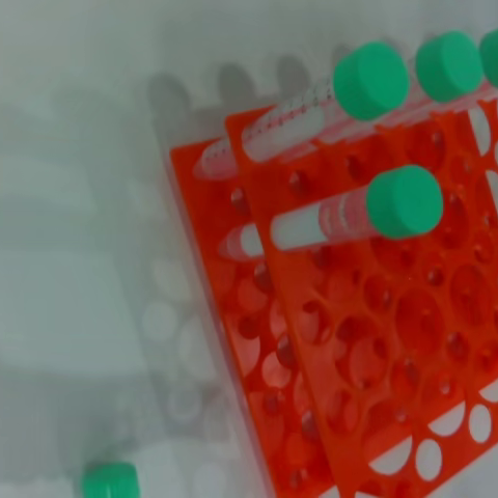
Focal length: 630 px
### From this photo, how wide is the cap at (371, 82)?
Options: 9.5 centimeters | 2.3 centimeters | 4.6 centimeters
2.3 centimeters

